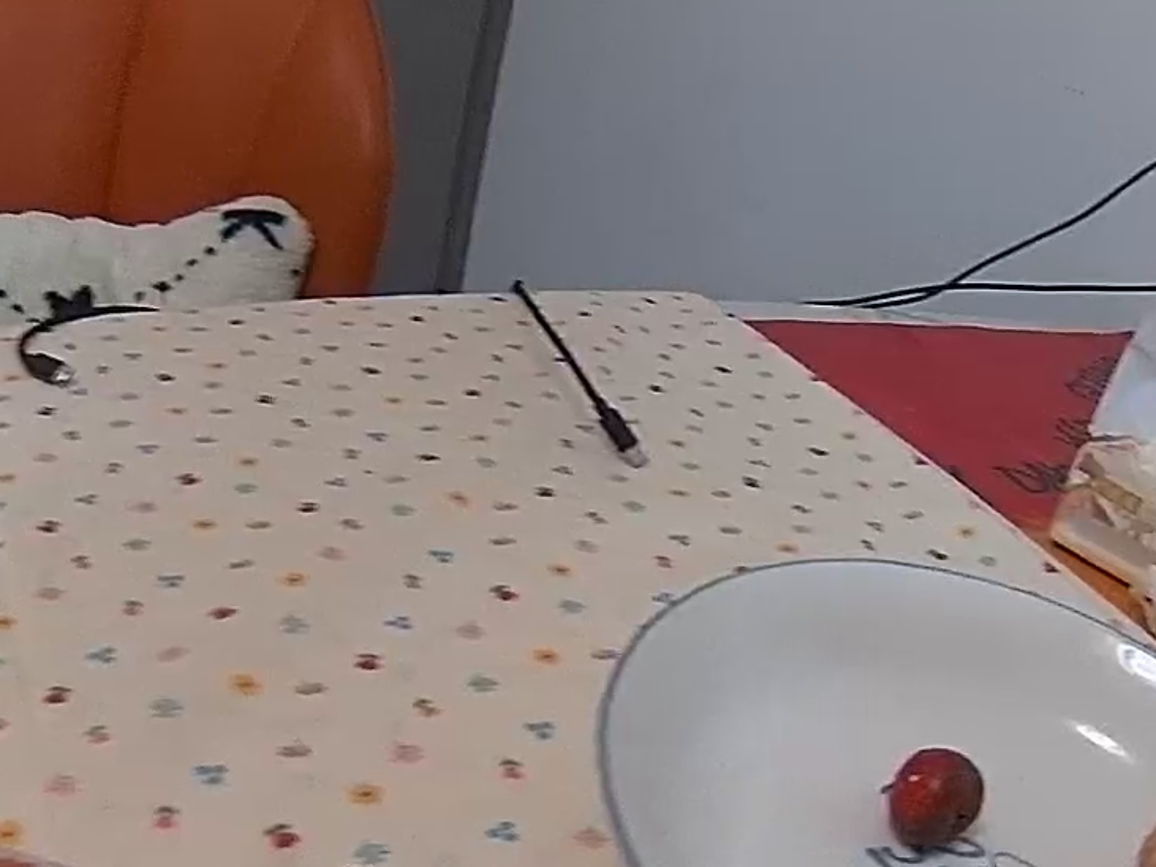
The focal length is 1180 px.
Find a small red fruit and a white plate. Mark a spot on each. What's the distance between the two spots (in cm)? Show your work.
Small red fruit: pixel (932, 799), depth ≈ 28.6 cm
White plate: pixel (766, 706), depth ≈ 31.1 cm
Gap in the image plane ≈ 4.5 cm
Depth gap = 31.1 − 28.6 = 2.5 cm
Straight-line distance = √(gap in the image plane² + depth gap²) = √(4.5² + 2.5²) = 5.1 cm
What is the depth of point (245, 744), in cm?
27.7
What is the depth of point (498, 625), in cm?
34.5
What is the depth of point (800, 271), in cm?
125.4
